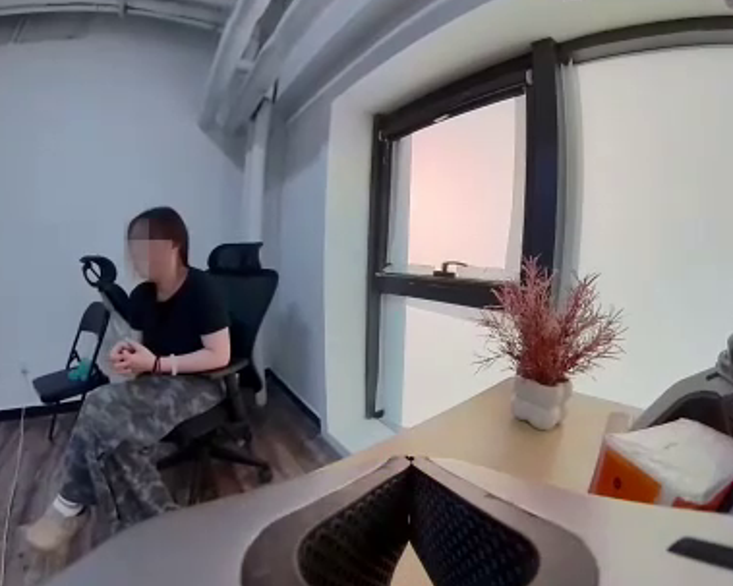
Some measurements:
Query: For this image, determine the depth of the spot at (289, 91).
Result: Around 63.0 in.
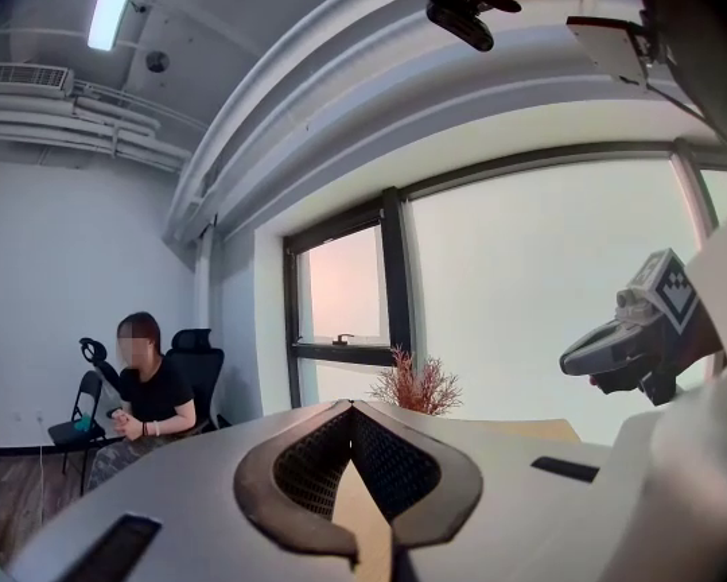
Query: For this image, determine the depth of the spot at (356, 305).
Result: Around 49.1 in.
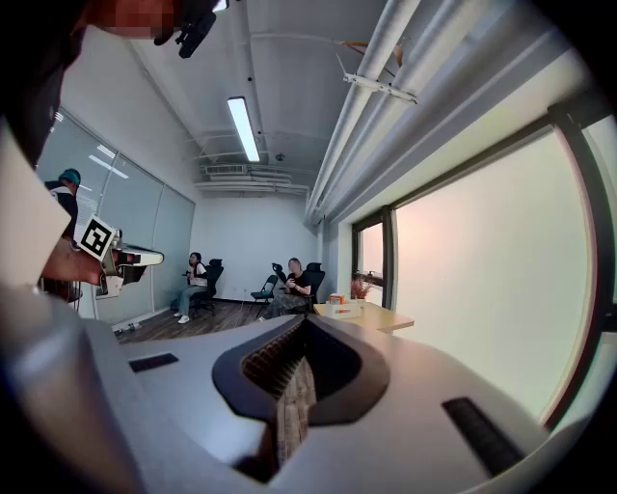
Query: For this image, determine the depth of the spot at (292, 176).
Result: Around 125.8 in.
